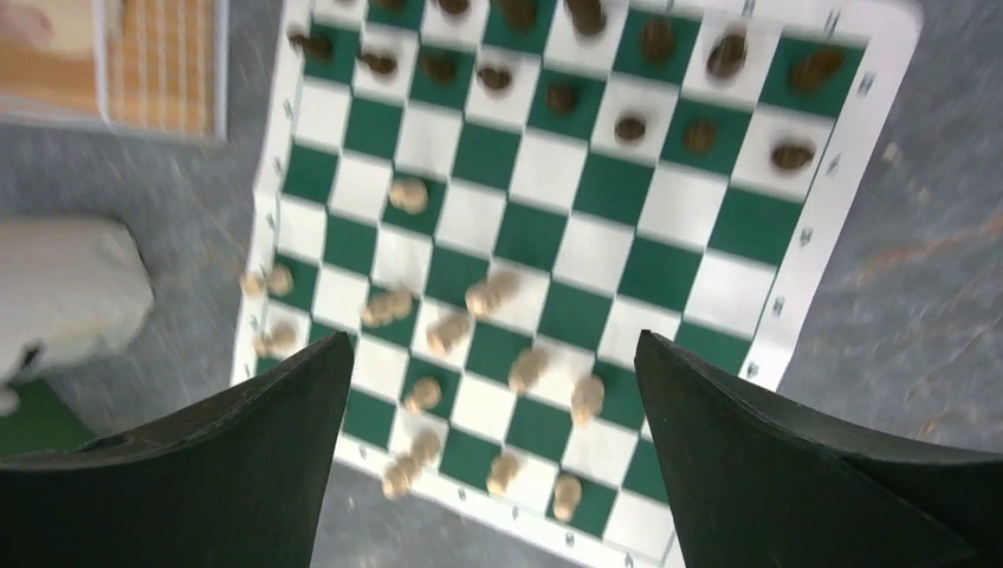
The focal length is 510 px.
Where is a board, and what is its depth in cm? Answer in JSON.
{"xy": [662, 239], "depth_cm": 27.2}
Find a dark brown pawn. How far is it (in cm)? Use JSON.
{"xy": [813, 71], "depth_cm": 23.3}
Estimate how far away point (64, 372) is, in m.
0.419
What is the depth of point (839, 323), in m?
0.256
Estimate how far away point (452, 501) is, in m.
0.334
